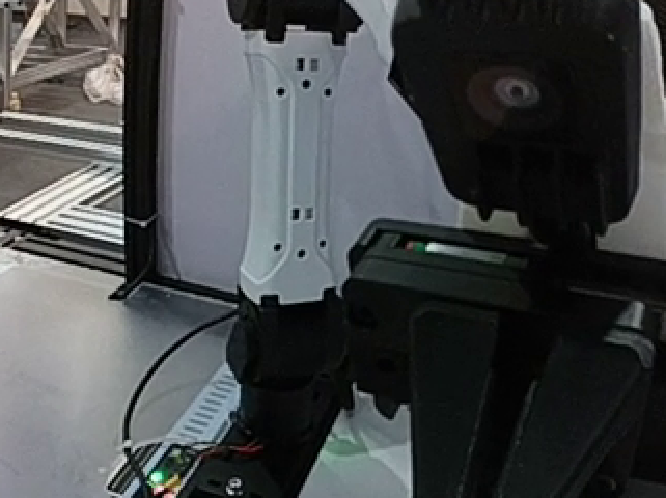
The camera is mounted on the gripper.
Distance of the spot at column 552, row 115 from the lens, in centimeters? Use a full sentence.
The camera is separated from the spot at column 552, row 115 by 10.5 cm.
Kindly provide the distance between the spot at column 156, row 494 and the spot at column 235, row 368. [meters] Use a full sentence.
The real-world distance between the spot at column 156, row 494 and the spot at column 235, row 368 is approximately 0.124 m.
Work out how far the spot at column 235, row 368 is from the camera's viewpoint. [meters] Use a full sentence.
The z-distance from the camera to the spot at column 235, row 368 is 0.536 m.
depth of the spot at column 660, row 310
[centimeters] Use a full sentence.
The distance from the camera to the spot at column 660, row 310 is 14.4 cm.
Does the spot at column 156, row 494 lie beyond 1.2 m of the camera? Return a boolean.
False
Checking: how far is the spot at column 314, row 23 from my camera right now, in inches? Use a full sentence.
The spot at column 314, row 23 sits 18.6 in from the camera.
